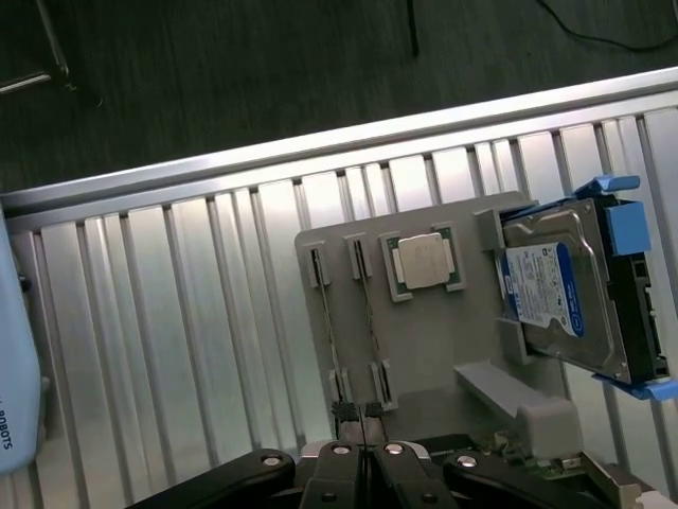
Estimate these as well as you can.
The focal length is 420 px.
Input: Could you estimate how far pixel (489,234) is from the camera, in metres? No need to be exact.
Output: About 0.35 metres.
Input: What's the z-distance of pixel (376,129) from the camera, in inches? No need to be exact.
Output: 15 inches, roughly.
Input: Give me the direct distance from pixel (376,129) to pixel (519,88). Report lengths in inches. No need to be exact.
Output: Roughly 42 inches in a straight line.
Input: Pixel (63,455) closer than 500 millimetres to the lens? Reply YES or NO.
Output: YES
